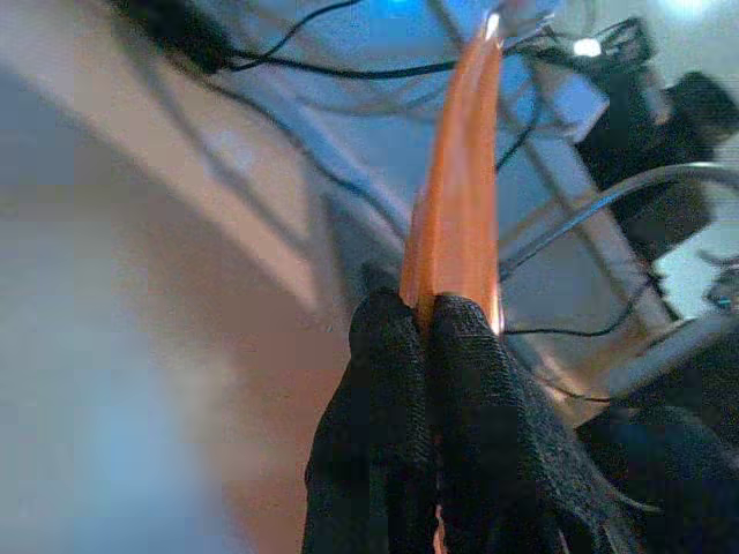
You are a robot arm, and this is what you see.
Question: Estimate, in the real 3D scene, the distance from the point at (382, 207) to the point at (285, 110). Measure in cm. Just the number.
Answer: 16.2

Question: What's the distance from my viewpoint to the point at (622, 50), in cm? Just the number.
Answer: 66.3

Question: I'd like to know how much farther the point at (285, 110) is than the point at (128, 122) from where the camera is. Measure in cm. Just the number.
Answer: 20.6

